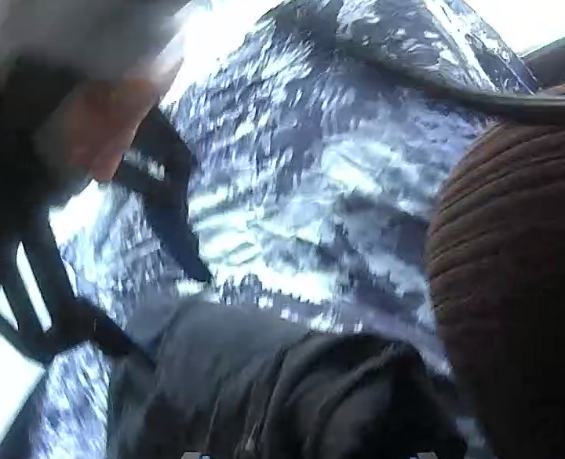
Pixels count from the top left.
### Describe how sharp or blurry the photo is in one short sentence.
The photo is blurry, especially towards the left side.

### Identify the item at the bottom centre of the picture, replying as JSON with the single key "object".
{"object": "dark piece of fabric"}

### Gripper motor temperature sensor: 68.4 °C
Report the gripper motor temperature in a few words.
68.4 °C

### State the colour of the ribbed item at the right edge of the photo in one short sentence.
The ribbed item is dark brown.

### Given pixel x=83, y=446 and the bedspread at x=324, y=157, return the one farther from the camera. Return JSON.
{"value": "pixel x=83, y=446"}

